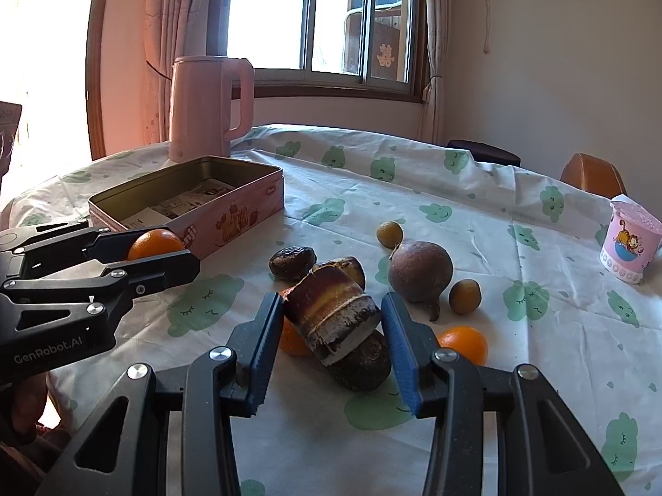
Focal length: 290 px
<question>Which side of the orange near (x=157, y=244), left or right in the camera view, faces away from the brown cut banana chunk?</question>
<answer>left</answer>
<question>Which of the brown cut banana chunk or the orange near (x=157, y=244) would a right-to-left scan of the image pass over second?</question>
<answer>the orange</answer>
